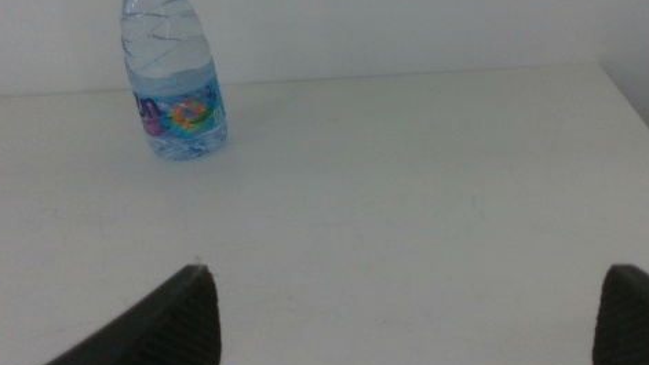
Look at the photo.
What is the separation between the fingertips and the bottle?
It's 0.404 m.
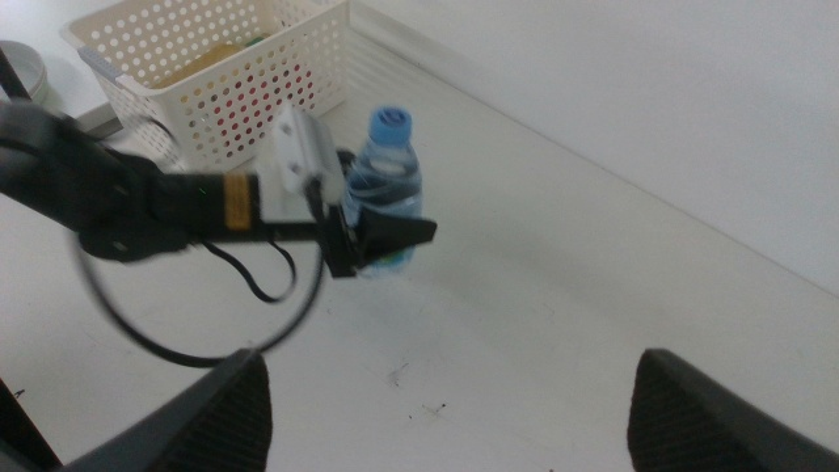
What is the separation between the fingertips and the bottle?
It's 0.341 m.
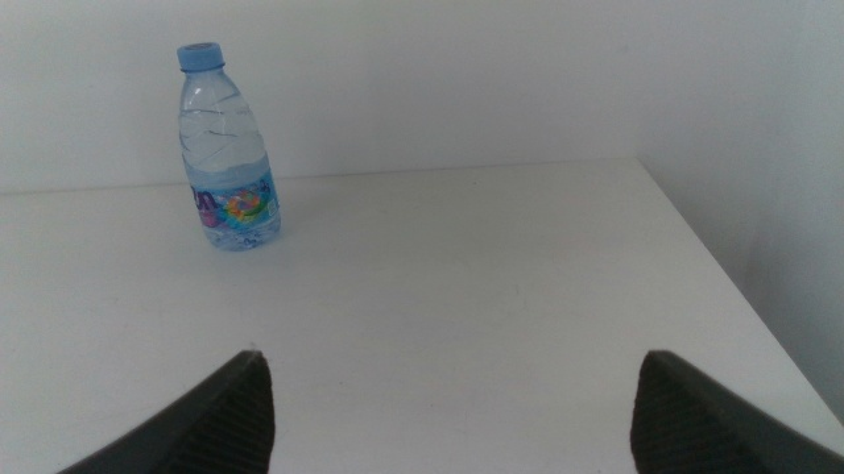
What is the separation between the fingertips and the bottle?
It's 0.404 m.
